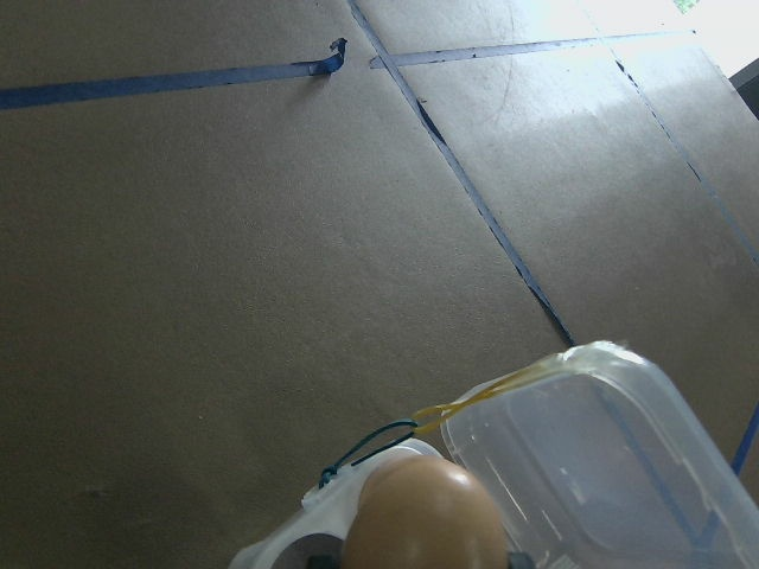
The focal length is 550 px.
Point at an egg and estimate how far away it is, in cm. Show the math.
Position in the image: (428, 516)
Endpoints: (357, 512), (498, 512)
Size in the image = 498 - 357 = 141 px
Actual size ≈ 4.1 cm
Distance from the camera = focal length · actual size / size in the image = 550 · 4.1 / 141 = 16.0 cm
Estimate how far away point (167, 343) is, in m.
0.229
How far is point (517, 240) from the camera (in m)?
0.398
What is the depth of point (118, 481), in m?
0.198
